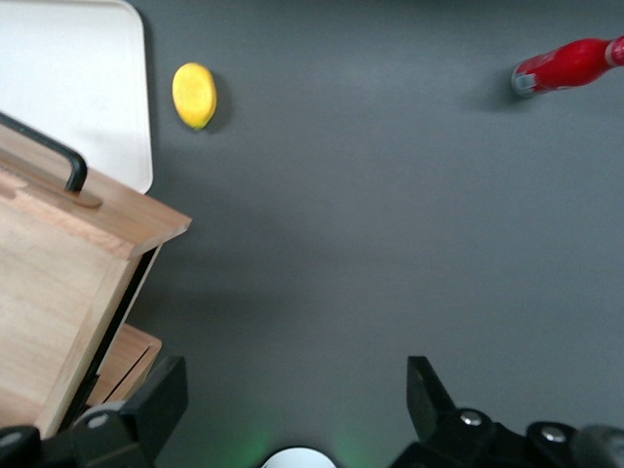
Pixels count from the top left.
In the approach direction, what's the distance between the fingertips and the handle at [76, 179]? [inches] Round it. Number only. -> 6
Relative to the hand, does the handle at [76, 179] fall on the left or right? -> left
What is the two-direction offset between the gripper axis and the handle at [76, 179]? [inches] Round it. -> left by 7, up by 3
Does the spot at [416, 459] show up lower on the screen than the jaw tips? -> yes
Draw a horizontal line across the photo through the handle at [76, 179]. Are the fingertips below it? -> yes
